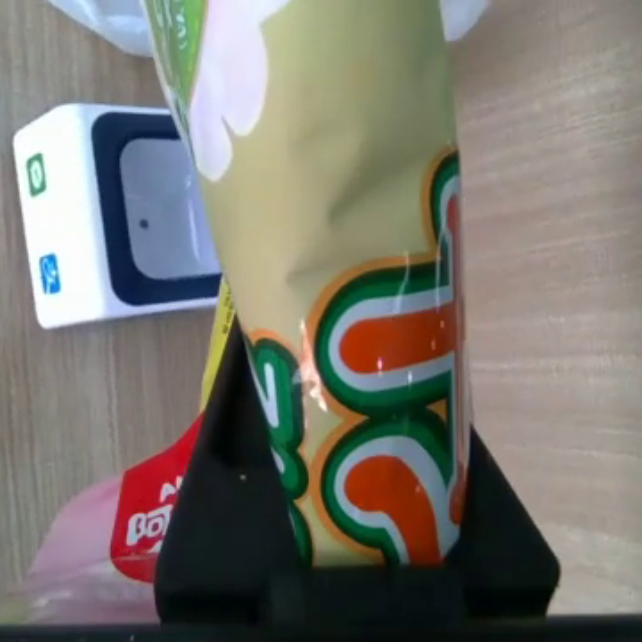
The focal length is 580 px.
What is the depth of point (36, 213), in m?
0.266
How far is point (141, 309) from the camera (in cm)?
25.5
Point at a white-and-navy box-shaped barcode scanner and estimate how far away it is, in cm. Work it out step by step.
Position in the image: (116, 238)
Opposite edges: (102, 105), (130, 313)
Apparent size = sqrt((130 - 102)^2 + (313 - 105)^2) = 210 px
True size: about 9.0 cm
Depth = focal length * true size / apparent size = 580 * 9.0 / 210 = 24.9 cm
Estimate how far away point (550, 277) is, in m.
0.464
